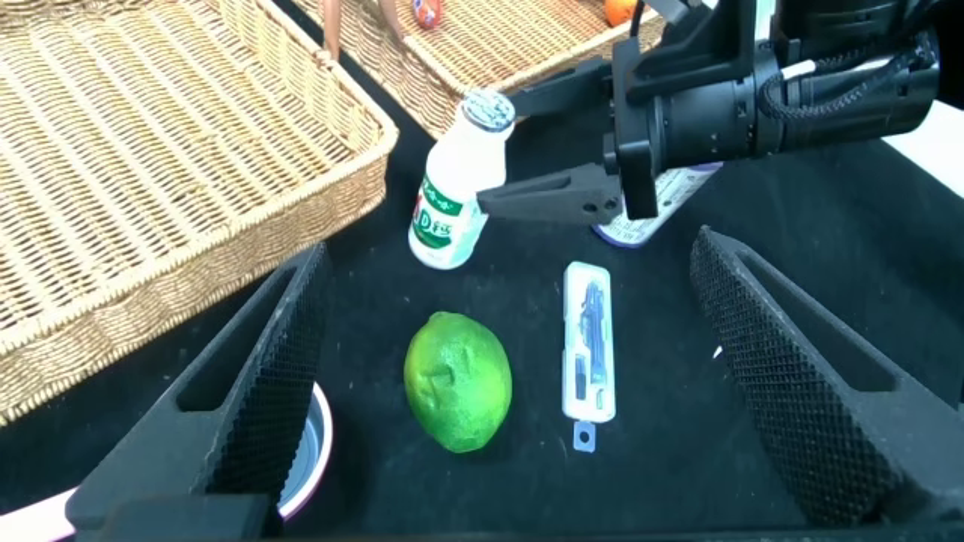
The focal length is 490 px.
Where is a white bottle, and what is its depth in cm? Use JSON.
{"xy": [467, 157], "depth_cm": 28.3}
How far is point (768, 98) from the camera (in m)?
0.224
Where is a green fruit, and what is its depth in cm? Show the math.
Location: (457, 362)
Opposite edges: (413, 341), (502, 420)
Size in the image = √((502 − 413)² + (420 − 341)²) = 119 px
Physical size ≈ 7.0 cm
Depth = focal length × physical size / size in the image = 490 × 7.0 / 119 = 28.8 cm
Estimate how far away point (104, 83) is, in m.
0.372
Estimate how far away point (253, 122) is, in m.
0.395
